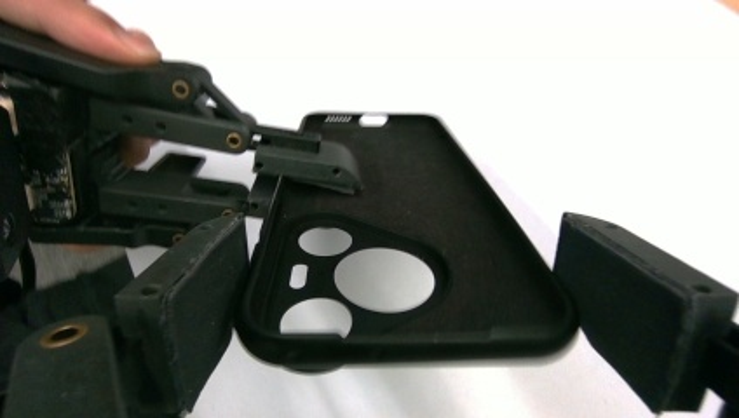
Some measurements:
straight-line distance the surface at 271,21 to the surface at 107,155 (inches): 9.2
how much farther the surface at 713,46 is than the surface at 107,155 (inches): 6.4
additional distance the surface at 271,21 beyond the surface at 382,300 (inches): 4.0
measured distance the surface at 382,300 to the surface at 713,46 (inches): 13.2
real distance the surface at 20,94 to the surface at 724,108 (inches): 15.8
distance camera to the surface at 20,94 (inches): 4.3
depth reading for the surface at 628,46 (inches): 12.0
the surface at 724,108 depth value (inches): 10.9
